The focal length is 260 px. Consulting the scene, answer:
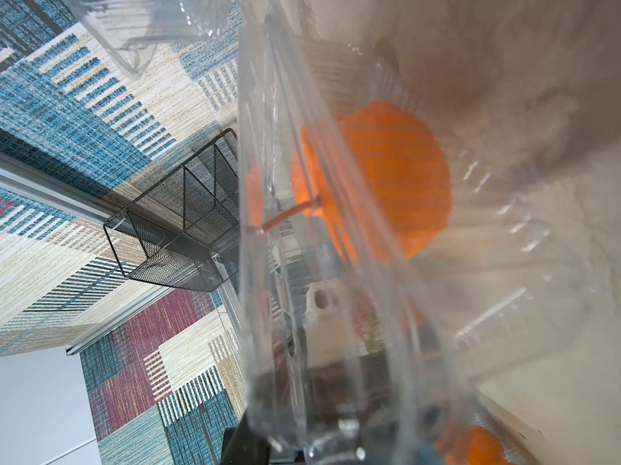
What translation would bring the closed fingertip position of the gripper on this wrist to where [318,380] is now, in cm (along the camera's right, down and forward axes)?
(0.9, 0.3, 0.5)

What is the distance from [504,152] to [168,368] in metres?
0.979

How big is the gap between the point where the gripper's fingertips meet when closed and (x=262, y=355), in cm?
1.4

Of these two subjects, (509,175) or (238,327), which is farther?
(238,327)

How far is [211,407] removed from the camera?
76.2 cm

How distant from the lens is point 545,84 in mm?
81

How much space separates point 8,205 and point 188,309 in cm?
55.1

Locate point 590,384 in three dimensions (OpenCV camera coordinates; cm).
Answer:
(13.3, 6.8, 13.6)

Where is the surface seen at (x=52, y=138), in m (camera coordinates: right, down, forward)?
(-0.374, -0.127, 0.348)

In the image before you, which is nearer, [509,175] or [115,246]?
[509,175]

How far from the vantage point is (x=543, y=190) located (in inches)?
3.94

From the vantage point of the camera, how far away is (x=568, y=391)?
0.512 feet

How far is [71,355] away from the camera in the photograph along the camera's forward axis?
847 millimetres

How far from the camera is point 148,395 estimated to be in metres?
0.789

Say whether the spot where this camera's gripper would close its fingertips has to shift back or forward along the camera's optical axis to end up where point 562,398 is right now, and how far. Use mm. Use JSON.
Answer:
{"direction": "forward", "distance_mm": 69}

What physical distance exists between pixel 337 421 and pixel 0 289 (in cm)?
75.0

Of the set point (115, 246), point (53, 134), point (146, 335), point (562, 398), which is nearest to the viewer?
point (562, 398)

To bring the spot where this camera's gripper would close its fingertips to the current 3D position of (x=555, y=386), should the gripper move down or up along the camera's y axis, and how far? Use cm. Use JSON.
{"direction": "down", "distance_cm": 3.3}

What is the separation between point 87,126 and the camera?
365 mm

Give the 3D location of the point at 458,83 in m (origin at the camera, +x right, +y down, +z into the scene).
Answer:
(0.057, -0.054, 0.106)

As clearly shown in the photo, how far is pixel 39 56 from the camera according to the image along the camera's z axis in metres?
0.278

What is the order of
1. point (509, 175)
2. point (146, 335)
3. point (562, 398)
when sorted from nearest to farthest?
point (509, 175), point (562, 398), point (146, 335)

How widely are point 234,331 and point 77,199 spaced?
1.808ft

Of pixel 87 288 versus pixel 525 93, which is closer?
pixel 525 93

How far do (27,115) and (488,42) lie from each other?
1.607 feet

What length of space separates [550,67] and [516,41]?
0.012 metres

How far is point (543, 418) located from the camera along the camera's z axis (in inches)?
7.94
